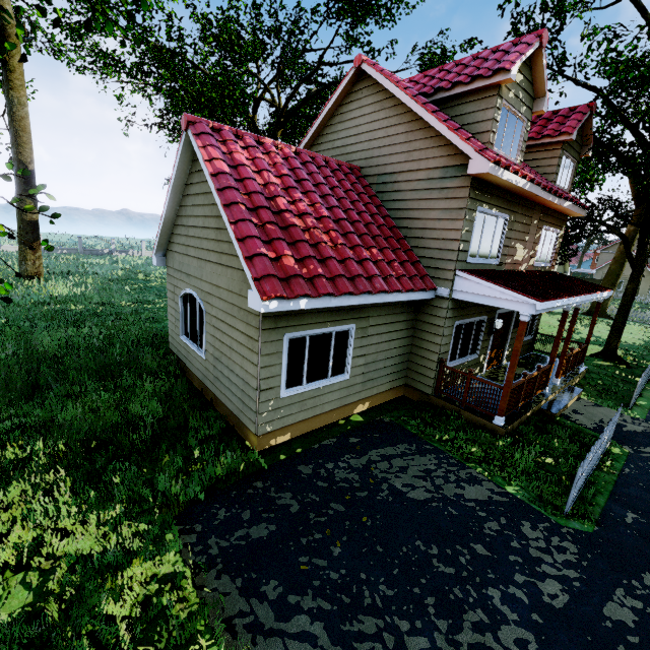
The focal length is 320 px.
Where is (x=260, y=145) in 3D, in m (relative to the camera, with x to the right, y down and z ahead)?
(-1.59, -4.42, 8.02)

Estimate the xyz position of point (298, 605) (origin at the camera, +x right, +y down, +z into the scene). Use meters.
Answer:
(-0.33, 3.43, 3.97)

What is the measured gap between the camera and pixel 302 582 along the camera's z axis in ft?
13.9

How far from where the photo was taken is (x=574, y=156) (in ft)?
38.1

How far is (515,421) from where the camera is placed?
8141 mm

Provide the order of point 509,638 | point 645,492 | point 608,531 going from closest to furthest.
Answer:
point 509,638
point 608,531
point 645,492

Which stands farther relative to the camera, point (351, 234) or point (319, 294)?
point (351, 234)

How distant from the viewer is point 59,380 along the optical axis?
323 inches

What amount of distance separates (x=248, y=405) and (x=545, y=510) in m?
5.94

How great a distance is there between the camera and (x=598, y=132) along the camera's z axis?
22.8 metres

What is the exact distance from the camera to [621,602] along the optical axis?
14.6 ft

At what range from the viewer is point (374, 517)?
17.6 ft

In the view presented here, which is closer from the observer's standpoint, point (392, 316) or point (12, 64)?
point (392, 316)

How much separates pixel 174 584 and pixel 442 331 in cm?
750

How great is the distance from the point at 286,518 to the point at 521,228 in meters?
10.5

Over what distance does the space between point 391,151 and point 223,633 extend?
1061 centimetres

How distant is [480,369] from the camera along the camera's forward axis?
1102 cm

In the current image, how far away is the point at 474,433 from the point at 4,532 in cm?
871

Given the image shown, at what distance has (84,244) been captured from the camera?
53.2 meters

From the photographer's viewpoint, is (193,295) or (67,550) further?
(193,295)

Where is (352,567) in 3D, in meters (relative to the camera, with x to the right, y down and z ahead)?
(0.39, 3.36, 4.51)

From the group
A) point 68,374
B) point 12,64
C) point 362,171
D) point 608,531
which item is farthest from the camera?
point 12,64

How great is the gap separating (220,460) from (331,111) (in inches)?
433
